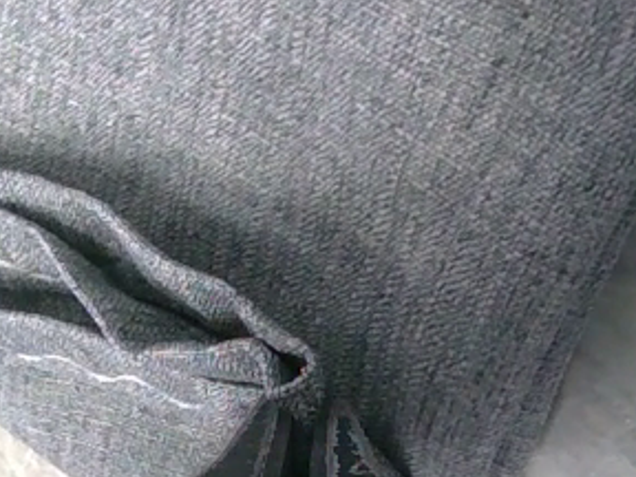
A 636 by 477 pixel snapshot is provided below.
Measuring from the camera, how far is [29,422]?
8.36 inches

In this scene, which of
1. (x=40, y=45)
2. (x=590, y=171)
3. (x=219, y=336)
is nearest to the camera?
(x=590, y=171)

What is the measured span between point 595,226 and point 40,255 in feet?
0.38

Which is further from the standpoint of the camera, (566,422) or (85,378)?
(85,378)

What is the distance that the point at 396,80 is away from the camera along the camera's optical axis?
0.15 m

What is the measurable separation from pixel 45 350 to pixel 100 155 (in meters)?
0.05

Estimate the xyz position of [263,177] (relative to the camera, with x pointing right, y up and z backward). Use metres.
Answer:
(-0.010, 0.011, -0.167)

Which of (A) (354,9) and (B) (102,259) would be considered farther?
(B) (102,259)

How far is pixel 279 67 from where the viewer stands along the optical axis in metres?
0.16

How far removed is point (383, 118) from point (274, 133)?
0.077 feet

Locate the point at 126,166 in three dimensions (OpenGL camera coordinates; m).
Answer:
(-0.040, 0.015, -0.185)

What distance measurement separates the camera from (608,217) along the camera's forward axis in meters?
0.14

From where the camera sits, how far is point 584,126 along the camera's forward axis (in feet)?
0.44

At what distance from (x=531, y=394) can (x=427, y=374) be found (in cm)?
1.9

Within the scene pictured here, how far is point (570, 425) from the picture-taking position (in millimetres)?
150

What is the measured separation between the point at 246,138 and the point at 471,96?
0.05 m

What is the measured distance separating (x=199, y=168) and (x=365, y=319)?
4.6 cm

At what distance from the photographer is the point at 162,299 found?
0.18 m

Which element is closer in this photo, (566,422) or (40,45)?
(566,422)

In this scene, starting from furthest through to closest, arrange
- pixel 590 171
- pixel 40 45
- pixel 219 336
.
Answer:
1. pixel 40 45
2. pixel 219 336
3. pixel 590 171

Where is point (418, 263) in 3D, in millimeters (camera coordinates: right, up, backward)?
(18, -5, -152)

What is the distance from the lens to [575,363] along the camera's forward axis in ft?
0.48

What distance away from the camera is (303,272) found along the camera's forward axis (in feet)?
0.54
